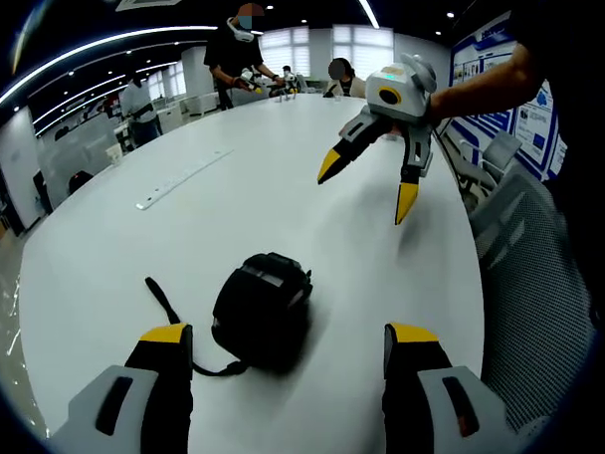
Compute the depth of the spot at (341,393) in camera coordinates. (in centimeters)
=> 14.1 centimeters
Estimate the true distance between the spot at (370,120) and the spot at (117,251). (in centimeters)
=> 44.3 centimeters
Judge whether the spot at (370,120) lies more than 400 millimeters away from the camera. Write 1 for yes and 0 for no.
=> 0
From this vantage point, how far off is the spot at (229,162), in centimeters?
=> 48.2 centimeters
